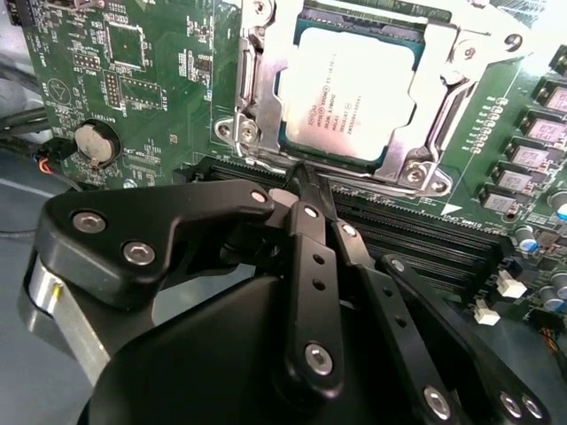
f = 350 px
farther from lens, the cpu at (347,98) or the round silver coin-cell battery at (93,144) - the round silver coin-cell battery
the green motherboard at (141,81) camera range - 15.3 cm
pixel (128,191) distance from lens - 8.7 cm
